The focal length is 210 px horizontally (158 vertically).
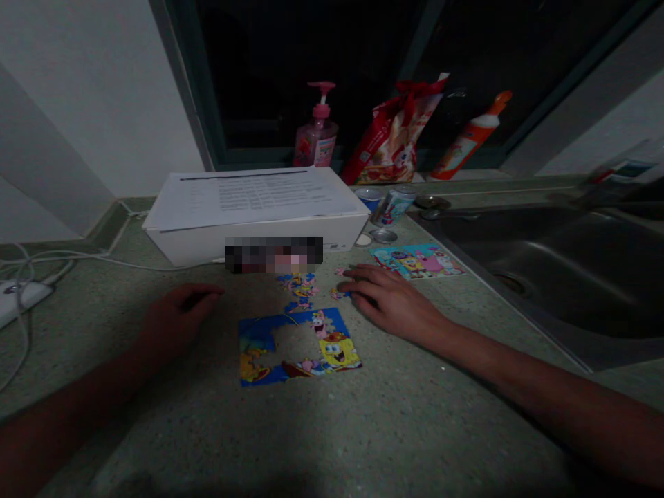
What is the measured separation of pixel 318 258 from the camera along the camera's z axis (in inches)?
14.85

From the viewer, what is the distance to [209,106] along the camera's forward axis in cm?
41.7

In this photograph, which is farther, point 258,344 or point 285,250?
point 285,250

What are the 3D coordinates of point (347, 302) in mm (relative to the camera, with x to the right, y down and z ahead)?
(21, 113, 360)

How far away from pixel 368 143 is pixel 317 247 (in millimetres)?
364

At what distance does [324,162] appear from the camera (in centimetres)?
52.3

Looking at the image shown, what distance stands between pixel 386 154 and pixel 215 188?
39.3cm

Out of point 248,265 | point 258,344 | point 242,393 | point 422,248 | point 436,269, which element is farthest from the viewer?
point 422,248

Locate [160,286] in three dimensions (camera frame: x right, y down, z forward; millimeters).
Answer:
(-289, 85, 309)

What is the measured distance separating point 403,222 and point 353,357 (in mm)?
403

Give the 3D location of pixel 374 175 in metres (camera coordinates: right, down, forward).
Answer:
(0.097, -0.238, 0.563)

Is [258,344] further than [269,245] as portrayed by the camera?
No

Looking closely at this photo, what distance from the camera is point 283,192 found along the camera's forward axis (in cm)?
37.4

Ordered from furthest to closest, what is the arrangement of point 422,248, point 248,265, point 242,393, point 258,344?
point 422,248 > point 248,265 > point 258,344 > point 242,393

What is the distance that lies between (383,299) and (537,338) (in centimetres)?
24.2

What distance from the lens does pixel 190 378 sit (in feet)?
0.739

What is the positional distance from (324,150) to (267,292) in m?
0.428

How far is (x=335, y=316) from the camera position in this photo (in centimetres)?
33.5

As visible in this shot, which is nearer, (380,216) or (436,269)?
(436,269)

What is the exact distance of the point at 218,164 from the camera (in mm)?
505

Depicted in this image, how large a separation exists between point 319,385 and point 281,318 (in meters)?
0.112

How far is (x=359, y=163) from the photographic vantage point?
0.565m

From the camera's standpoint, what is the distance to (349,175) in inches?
24.50
